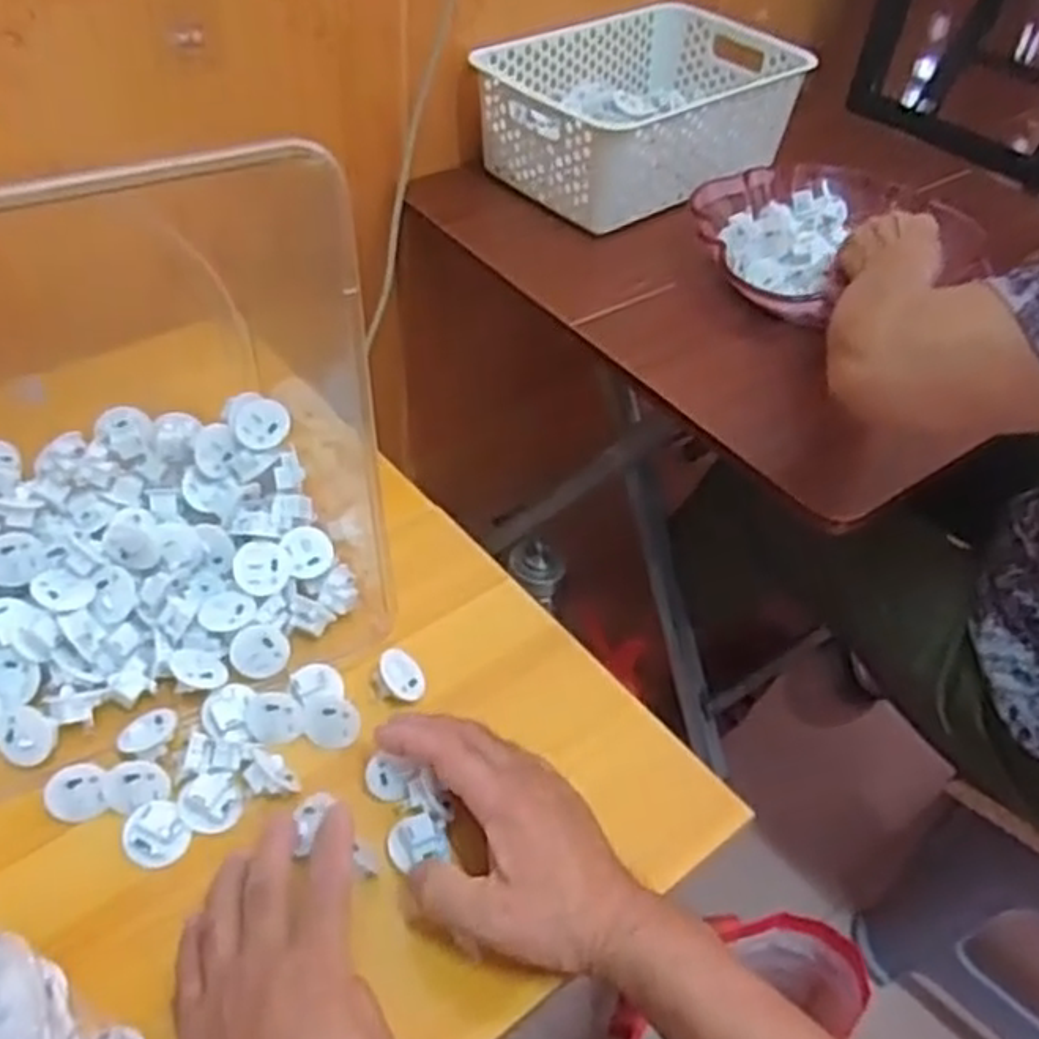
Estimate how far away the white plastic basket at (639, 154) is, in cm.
100.4
